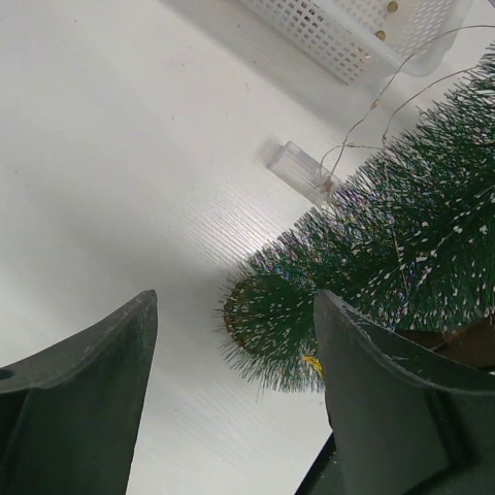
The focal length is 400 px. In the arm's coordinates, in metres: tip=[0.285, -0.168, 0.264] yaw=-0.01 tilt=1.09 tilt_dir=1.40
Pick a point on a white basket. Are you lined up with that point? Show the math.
White basket: at (335, 31)
Going straight down, the gripper lands at: (163, 316)
Error right in the image ≈ 0.161 m
Error up in the image ≈ 0.291 m
Image right, in the arm's axes = (cos(yaw), sin(yaw)) = (cos(-0.01), sin(-0.01)) = (1.000, -0.010)
Image up, in the arm's axes = (-sin(yaw), cos(yaw)) = (0.010, 1.000)
Move = error right × image right + error up × image up = 0.161 × (1.000, -0.010) + 0.291 × (0.010, 1.000) = (0.164, 0.289) m
Target = tip + move = (0.285, -0.168) + (0.164, 0.289) = (0.449, 0.121) m
Length of the move = √(0.164² + 0.289²) = 0.332 m
Lined up (within 0.02 m)? 0.332 ≥ 0.02, so no
